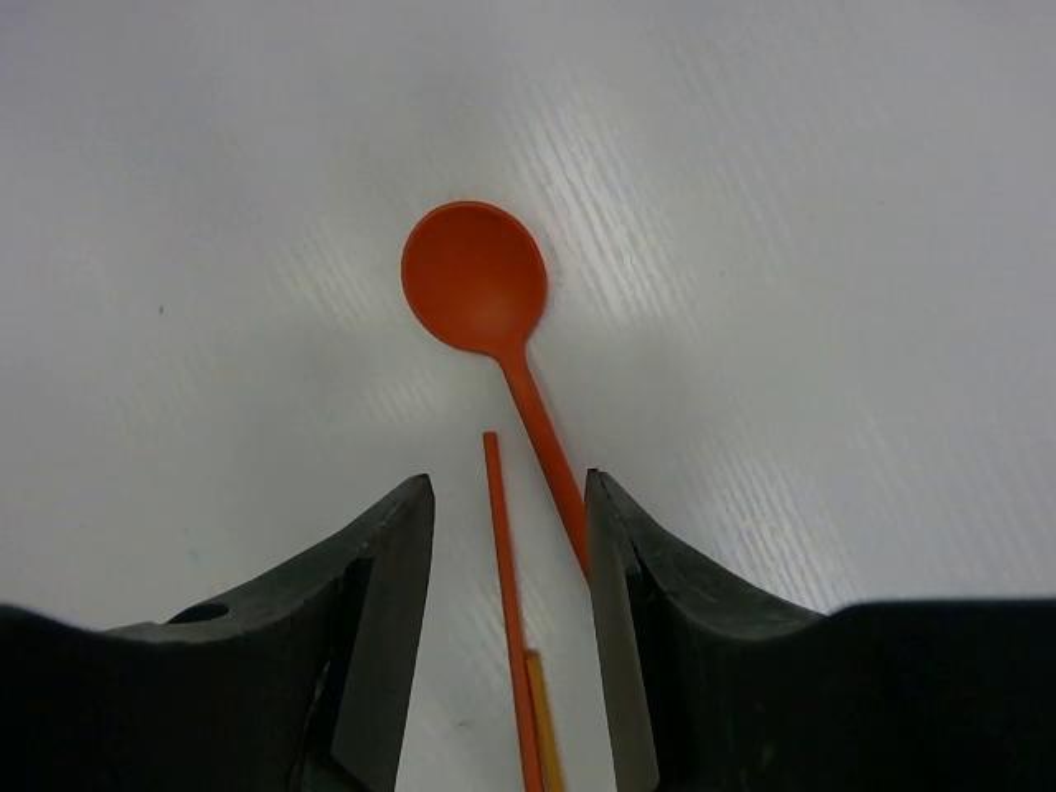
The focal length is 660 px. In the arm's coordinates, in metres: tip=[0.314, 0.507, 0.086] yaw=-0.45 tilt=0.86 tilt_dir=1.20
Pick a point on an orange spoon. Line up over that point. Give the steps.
Orange spoon: pixel (474, 273)
Spot straight below the gripper: (531, 461)
Gap right in the picture ≈ -0.014 m
Gap up in the picture ≈ 0.054 m
Picture right, in the arm's axes = (cos(yaw), sin(yaw)) = (cos(-0.45), sin(-0.45)) = (0.900, -0.435)
Picture up, in the arm's axes = (-sin(yaw), cos(yaw)) = (0.435, 0.900)
Move = gap right · picture right + gap up · picture up = -0.014 · (0.900, -0.435) + 0.054 · (0.435, 0.900) = (0.011, 0.055) m
Target = tip + move = (0.314, 0.507) + (0.011, 0.055) = (0.325, 0.562) m
Distance to move = √(0.011² + 0.055²) = 0.056 m
Already lined up (within 0.02 m)? 0.056 ≥ 0.02, so no
